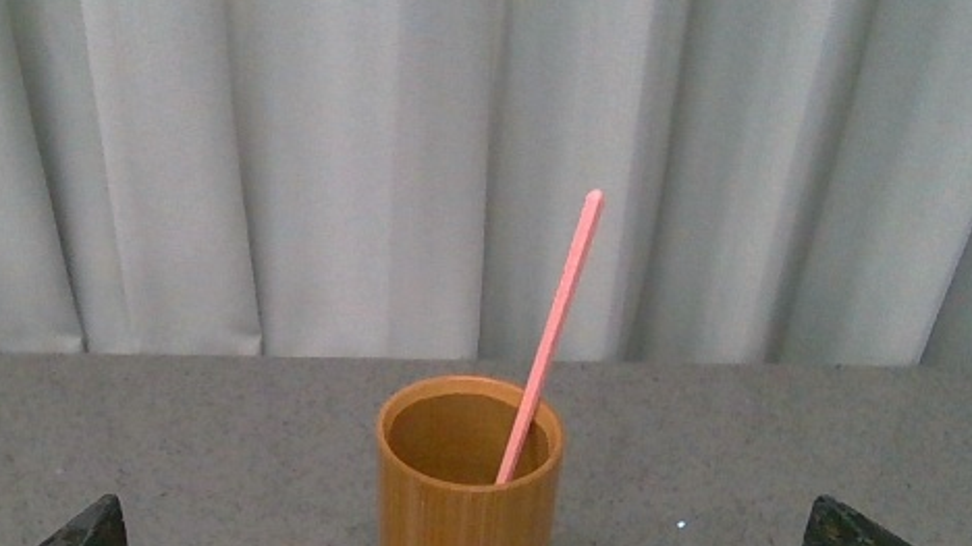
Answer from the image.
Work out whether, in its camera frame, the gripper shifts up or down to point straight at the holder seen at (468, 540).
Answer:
down
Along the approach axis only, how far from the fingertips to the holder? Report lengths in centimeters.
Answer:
18.1 centimeters
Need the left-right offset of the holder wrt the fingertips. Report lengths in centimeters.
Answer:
2.8 centimeters right
